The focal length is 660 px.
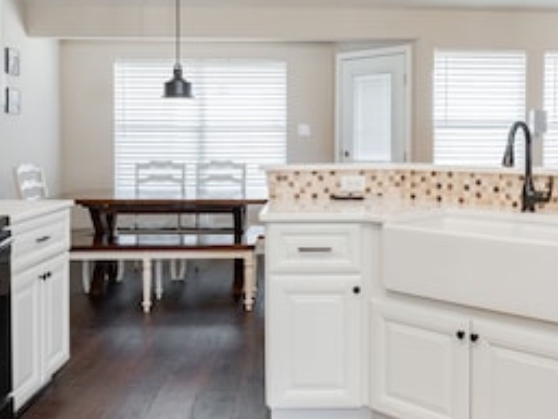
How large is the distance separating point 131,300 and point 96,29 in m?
2.37

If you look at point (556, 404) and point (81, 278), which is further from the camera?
point (81, 278)

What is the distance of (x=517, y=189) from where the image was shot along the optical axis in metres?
2.67

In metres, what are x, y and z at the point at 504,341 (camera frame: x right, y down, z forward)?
(0.72, 0.42, 2.09)

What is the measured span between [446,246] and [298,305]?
26.3 inches

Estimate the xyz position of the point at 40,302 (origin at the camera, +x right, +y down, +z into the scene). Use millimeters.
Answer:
(-996, 383, 2923)

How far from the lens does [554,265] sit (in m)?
1.92

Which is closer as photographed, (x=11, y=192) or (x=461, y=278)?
(x=461, y=278)

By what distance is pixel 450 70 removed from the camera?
18.7 ft

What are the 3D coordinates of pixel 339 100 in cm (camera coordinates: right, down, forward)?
(61, -107, 634)

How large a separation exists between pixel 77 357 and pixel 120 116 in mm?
3417

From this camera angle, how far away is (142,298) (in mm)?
4861

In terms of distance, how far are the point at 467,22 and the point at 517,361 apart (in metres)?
4.25

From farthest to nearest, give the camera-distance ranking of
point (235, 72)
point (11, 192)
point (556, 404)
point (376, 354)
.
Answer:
point (235, 72) > point (11, 192) > point (376, 354) > point (556, 404)

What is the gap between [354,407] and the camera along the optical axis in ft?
8.60

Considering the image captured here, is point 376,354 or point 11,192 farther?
point 11,192

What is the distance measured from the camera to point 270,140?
658 cm

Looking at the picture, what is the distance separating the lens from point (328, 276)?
8.40ft

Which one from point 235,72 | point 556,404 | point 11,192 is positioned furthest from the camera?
point 235,72

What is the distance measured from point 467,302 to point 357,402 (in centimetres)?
70

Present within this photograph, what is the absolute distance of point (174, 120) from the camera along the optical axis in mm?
6575

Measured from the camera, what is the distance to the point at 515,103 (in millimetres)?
5736

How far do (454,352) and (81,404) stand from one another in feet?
5.45
